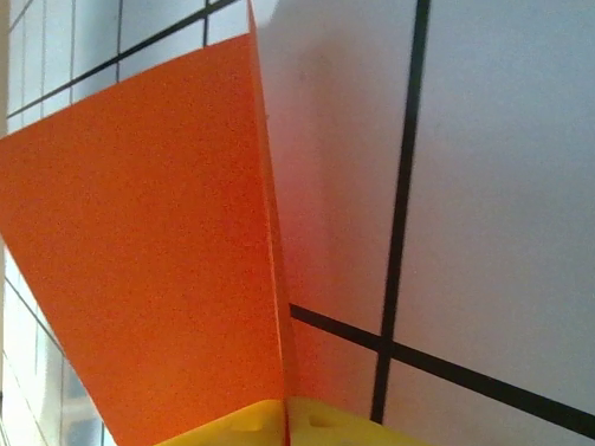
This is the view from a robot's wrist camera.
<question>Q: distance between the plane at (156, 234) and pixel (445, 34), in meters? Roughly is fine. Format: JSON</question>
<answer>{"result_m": 0.08}</answer>
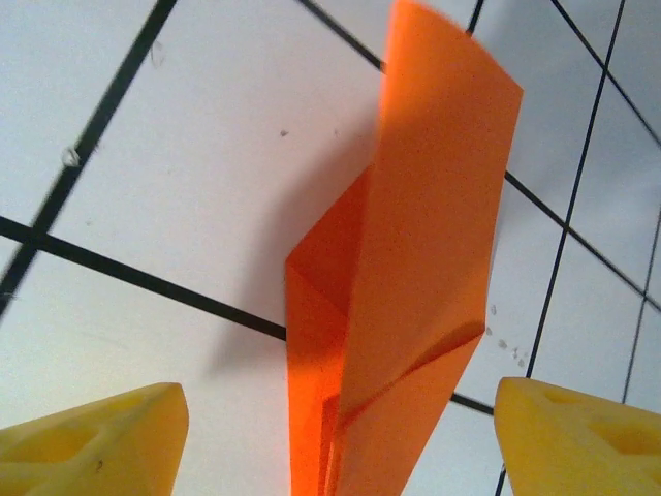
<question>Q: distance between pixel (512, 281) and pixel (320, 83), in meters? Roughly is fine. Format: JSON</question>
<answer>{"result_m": 0.12}</answer>
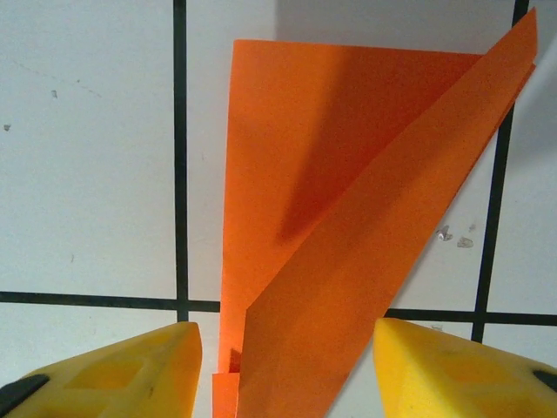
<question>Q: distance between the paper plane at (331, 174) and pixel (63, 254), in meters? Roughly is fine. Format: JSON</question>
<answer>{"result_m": 0.09}</answer>
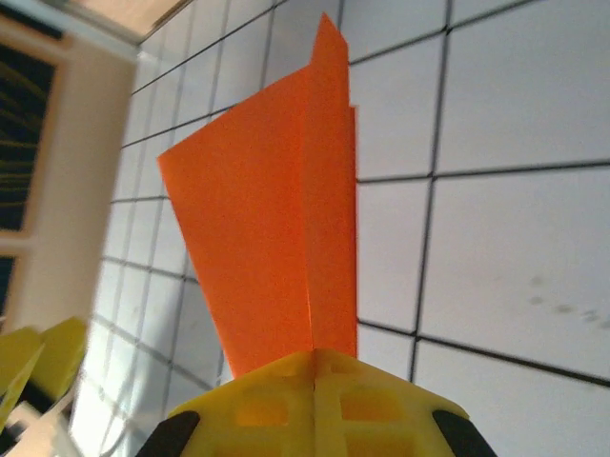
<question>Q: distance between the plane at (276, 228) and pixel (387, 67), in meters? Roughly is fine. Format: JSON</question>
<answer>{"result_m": 0.20}</answer>
